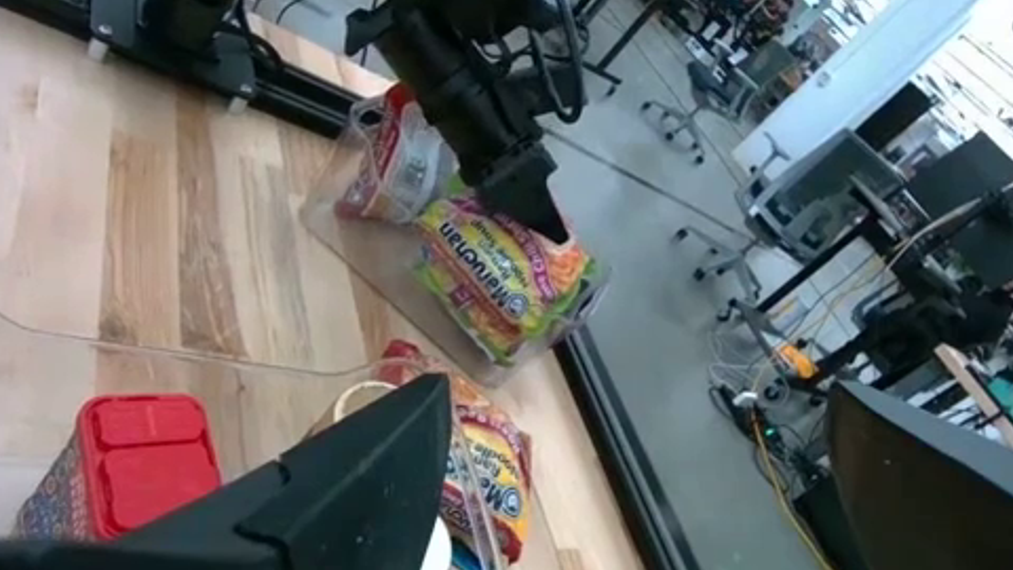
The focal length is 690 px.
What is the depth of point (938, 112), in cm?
442.7
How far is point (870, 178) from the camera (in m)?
3.52
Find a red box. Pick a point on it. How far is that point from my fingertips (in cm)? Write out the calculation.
Where the fingertips would meet: pixel (644, 407), depth: about 10.9 cm
Red box: pixel (136, 467), depth: about 26.9 cm
Ahead = object depth - fingertip depth = 26.9 - 10.9 = 16.0 cm
Right of the fingertips: about -18.5 cm
Down from the fingertips: about 5.2 cm
Total distance = sqrt(ahead^2 + right^2 + down^2) = sqrt(16.0^2 + (-18.5)^2 + 5.2^2) = 25.0 cm
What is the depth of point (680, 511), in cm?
232.3
